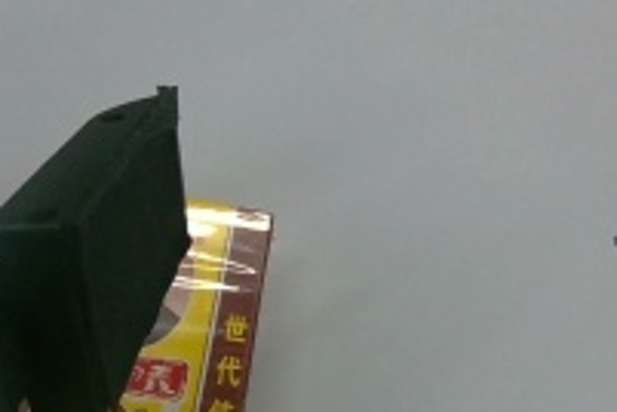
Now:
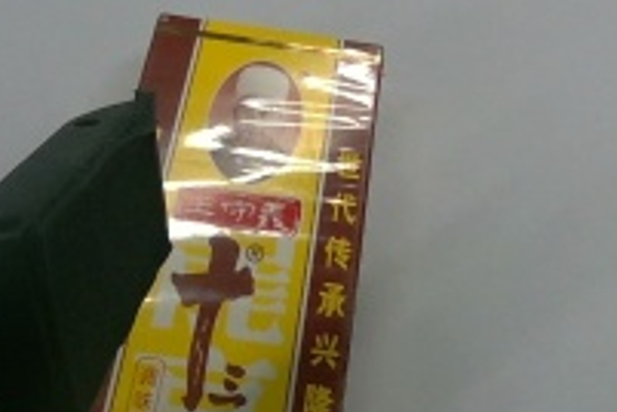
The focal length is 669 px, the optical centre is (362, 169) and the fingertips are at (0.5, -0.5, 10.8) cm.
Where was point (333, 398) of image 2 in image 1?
out of view
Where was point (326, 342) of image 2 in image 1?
out of view
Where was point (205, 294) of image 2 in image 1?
out of view
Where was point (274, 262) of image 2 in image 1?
out of view
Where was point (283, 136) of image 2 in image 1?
[175, 301]
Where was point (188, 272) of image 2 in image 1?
out of view
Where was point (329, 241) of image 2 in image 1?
[213, 404]
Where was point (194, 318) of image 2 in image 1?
out of view
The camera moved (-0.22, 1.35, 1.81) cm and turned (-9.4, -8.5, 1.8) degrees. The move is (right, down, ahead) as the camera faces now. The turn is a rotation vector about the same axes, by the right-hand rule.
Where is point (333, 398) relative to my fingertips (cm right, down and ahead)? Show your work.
In image 1: out of view, so can't triangulate
Estimated depth ≈ 13.6 cm
Right of the camera = (x - centre x) × depth / focal length = (333 - 362) × 13.6 / 669 = -0.6 cm
Down from the camera = (y - centre y) × depth / focal length = (398 - 169) × 13.6 / 669 = 4.7 cm
From the fingertips = (right, down, depth) - fingertips = (-0.6, 4.7, 13.6) - (0.5, -0.5, 10.8) = (-1.1, 5.2, 2.8) cm
Between the fingers? no
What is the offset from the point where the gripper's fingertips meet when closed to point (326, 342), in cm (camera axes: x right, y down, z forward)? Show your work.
In image 1: out of view, so can't triangulate
Estimated depth ≈ 14.0 cm
Right of the camera = (x - centre x) × depth / focal length = (326 - 362) × 14.0 / 669 = -0.8 cm
Down from the camera = (y - centre y) × depth / focal length = (342 - 169) × 14.0 / 669 = 3.6 cm
From the fingertips = (right, down, depth) - fingertips = (-0.8, 3.6, 14.0) - (0.5, -0.5, 10.8) = (-1.3, 4.1, 3.2) cm
Between the fingers? no
